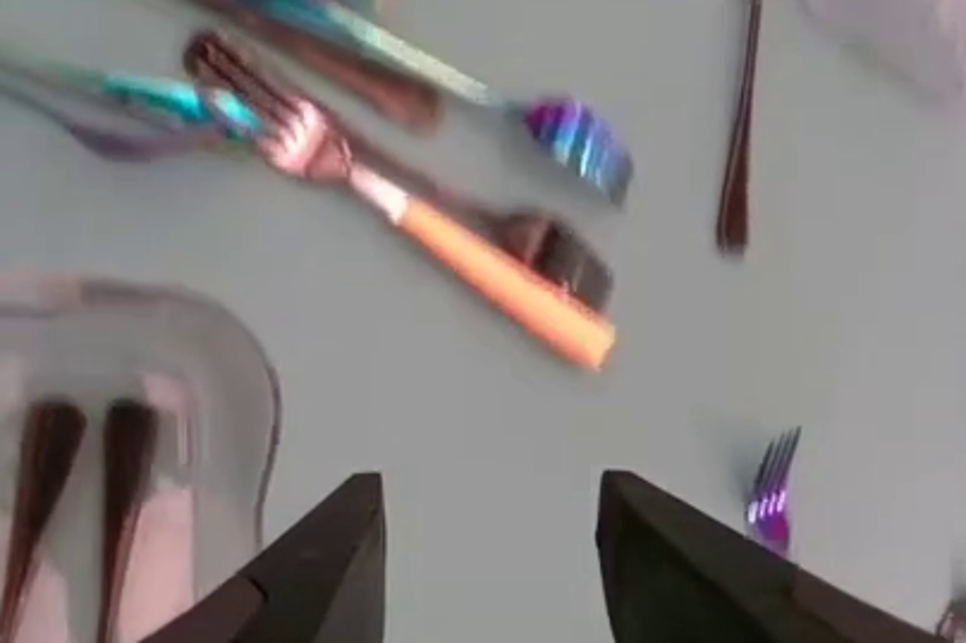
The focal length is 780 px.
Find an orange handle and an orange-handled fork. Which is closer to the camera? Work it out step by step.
Orange handle: at (543, 309), depth ≈ 33.4 cm
Orange-handled fork: at (304, 147), depth ≈ 30.2 cm
Comparison: 30.2 < 33.4
Closer: orange-handled fork
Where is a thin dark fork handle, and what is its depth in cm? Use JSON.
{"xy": [735, 190], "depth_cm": 38.9}
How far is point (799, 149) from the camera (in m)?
0.407
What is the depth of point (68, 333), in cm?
27.6
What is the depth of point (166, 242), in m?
0.289
